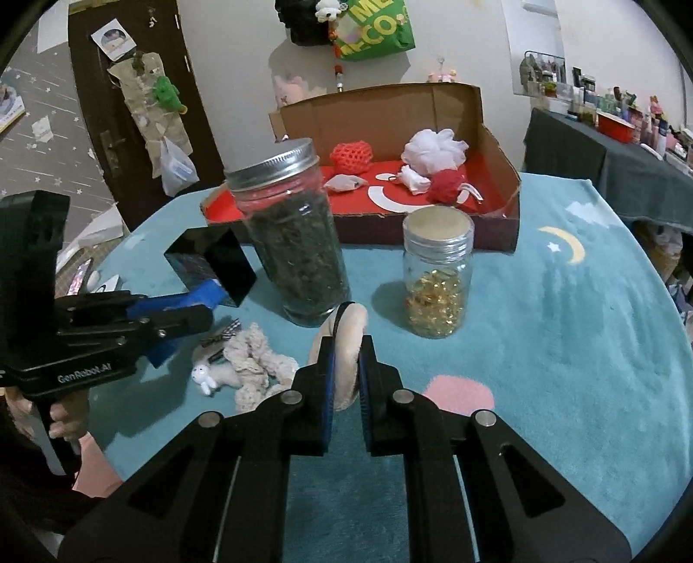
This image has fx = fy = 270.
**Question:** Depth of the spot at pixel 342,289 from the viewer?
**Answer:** roughly 19.5 centimeters

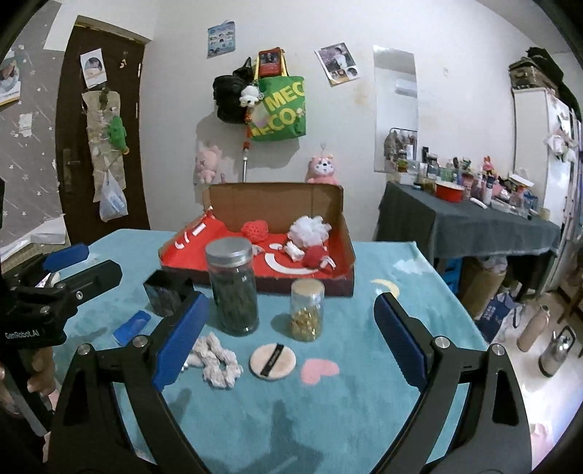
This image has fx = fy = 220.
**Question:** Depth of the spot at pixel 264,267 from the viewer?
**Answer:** roughly 43.7 centimeters

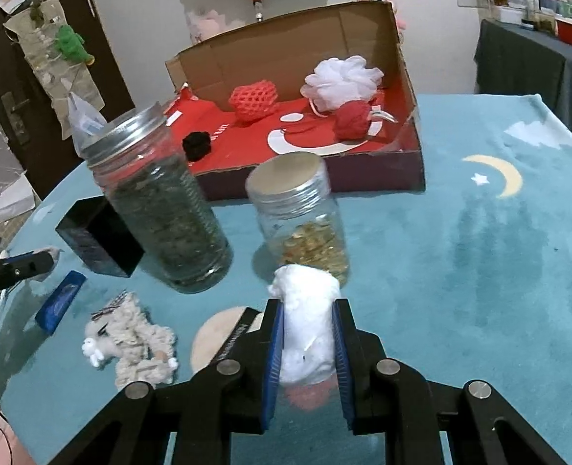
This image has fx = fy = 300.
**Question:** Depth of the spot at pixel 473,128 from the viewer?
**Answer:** roughly 26.9 centimeters

